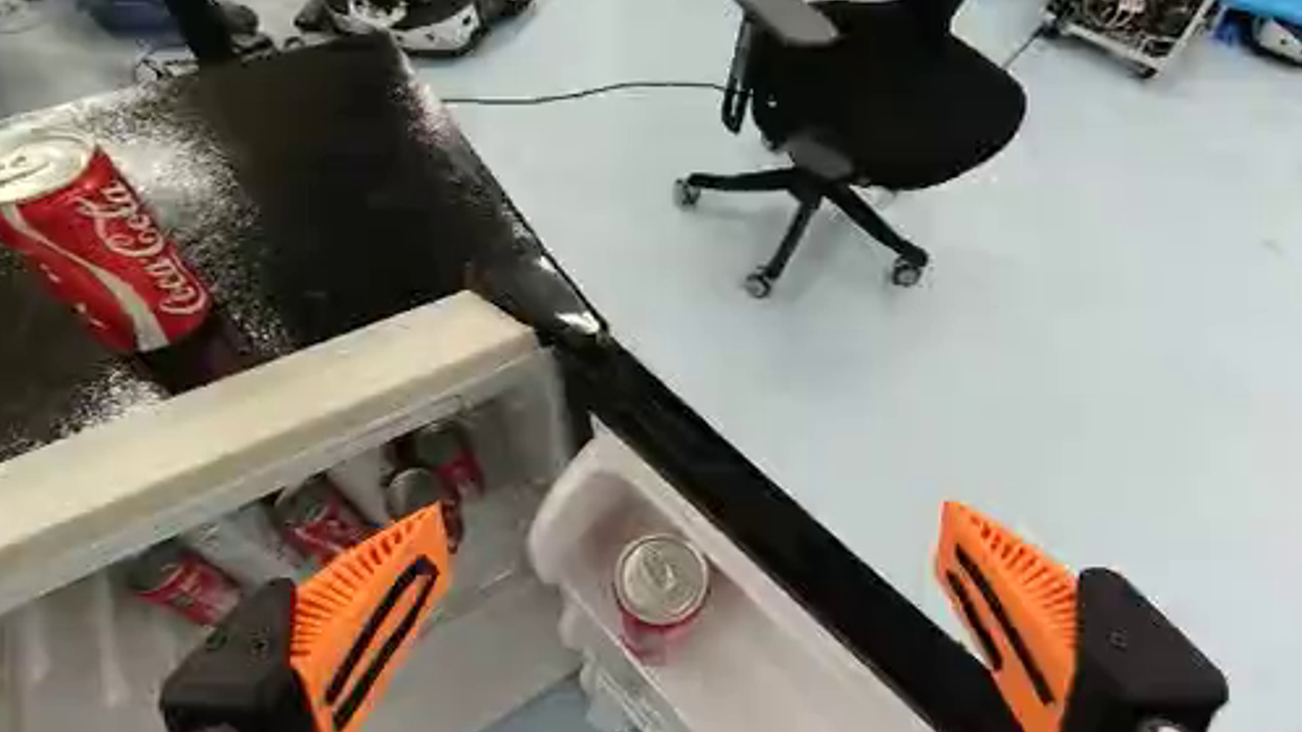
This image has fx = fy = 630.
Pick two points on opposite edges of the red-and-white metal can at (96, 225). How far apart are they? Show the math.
True size ≈ 5.5 cm
Opposite edges: (45, 277), (132, 190)
Apparent size = √((132 - 45)² + (277 - 190)²) = 123 px
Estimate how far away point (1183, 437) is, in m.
1.339
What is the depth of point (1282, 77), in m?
2.439
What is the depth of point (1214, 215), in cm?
183.0
